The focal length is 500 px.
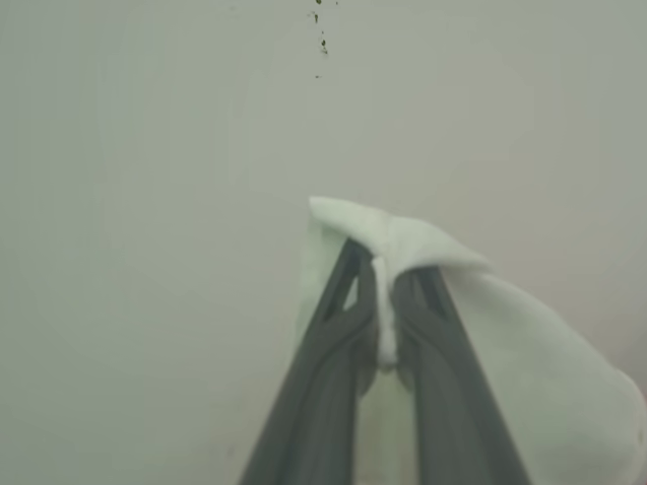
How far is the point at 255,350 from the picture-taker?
13.23 inches

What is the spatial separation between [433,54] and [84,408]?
313mm

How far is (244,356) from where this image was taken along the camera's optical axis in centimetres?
33.6

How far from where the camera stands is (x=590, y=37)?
32.0 centimetres

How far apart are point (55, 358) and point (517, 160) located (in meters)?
0.320

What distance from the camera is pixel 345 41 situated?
0.308 m

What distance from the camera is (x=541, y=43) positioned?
0.318m

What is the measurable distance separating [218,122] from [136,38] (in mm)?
65

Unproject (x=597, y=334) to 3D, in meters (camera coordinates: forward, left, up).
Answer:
(0.358, -0.210, -0.072)

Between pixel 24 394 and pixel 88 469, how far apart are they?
6.1 cm

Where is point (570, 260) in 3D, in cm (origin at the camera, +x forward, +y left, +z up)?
(34.5, -18.1, -1.4)

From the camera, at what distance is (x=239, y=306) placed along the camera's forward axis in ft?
1.083

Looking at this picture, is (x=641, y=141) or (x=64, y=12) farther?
(x=641, y=141)

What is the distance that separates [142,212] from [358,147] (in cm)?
13.6

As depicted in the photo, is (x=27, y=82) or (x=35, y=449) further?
(x=35, y=449)

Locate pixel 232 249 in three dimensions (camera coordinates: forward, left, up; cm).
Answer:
(32.4, 5.6, -0.4)

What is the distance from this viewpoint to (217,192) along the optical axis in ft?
1.042

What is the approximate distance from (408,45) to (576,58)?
0.124m

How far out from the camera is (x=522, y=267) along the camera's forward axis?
0.344 m

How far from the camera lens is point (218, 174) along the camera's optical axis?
0.316 meters
